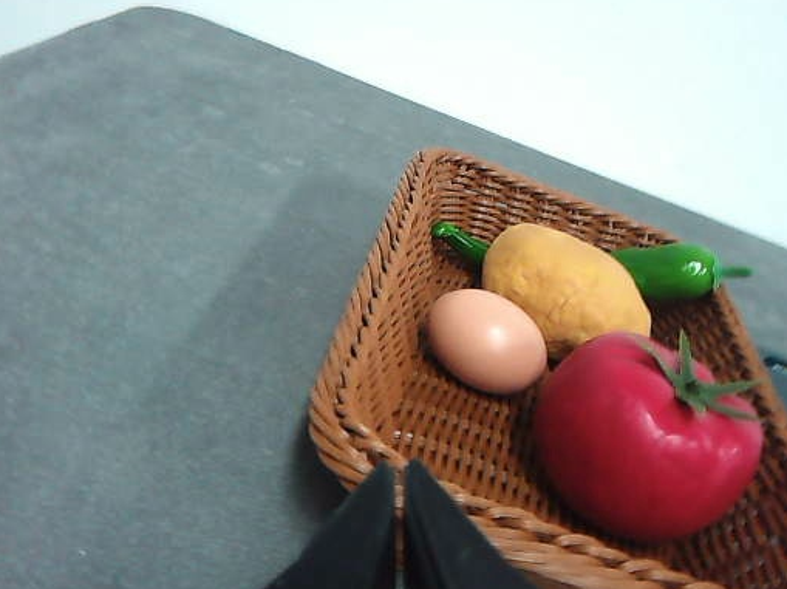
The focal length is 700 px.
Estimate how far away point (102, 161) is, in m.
0.40
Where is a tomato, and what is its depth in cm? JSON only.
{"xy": [651, 447], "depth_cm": 24.6}
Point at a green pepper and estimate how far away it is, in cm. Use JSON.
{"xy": [677, 269], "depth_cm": 39.3}
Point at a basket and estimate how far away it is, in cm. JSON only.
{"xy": [767, 586], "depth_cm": 25.5}
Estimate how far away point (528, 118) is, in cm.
70.2
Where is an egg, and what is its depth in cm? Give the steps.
Location: (486, 342)
Edge pixels: (441, 296), (529, 384)
Size in pixels = sqrt((529 - 441)^2 + (384 - 296)^2) = 124 px
Physical size: about 5.7 cm
Depth = focal length * physical size / size in pixels = 700 * 5.7 / 124 = 32.2 cm
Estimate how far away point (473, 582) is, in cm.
8.3
